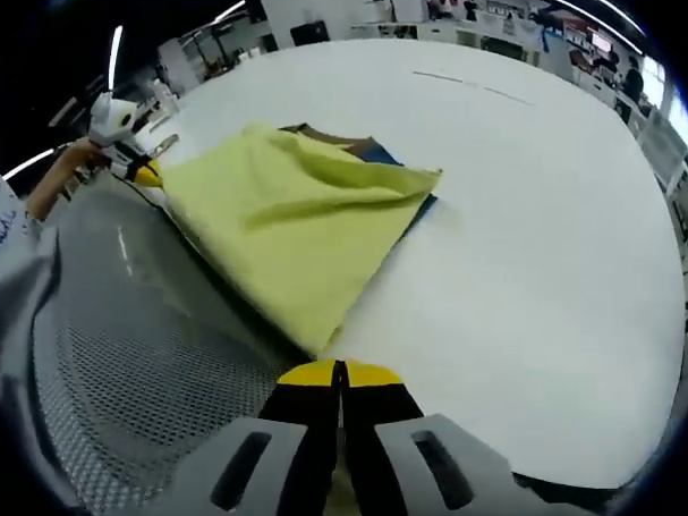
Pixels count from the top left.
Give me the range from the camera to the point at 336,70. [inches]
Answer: Approximately 19.7 in
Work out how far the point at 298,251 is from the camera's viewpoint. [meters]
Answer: Approximately 0.201 m
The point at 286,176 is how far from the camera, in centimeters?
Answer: Approximately 25.4 cm
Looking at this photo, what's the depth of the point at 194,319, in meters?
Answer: Approximately 0.189 m
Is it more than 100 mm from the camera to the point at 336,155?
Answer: Yes
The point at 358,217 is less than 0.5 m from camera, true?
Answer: Yes
